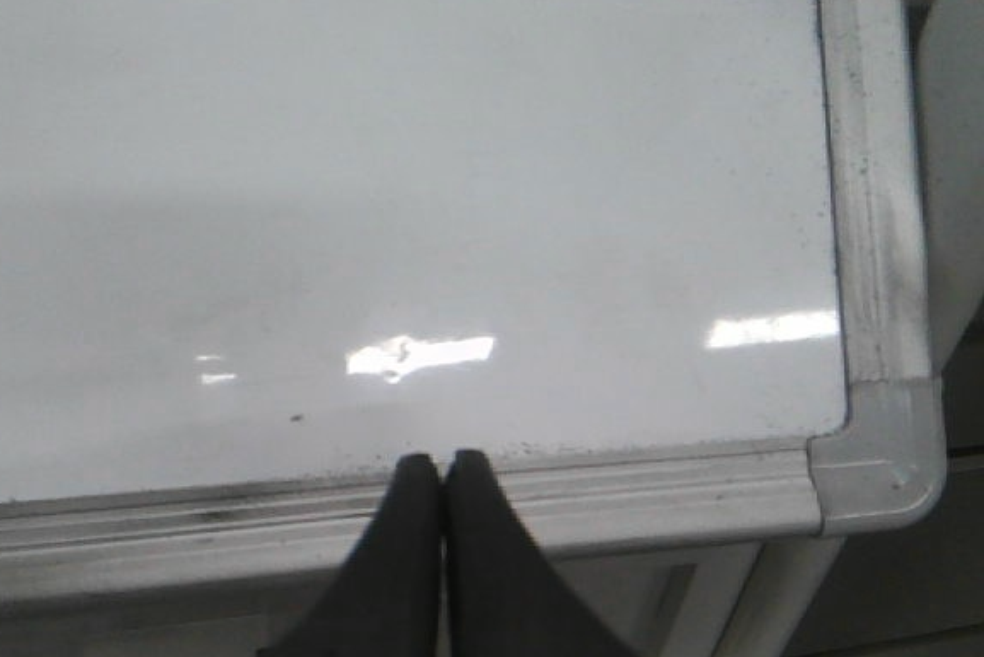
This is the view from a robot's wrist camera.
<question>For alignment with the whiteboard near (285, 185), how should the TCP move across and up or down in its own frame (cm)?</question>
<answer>The gripper should go 3.6 cm to the left and 2.6 cm up.</answer>
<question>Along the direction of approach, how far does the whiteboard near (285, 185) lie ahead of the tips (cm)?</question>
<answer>8.8 cm more.</answer>
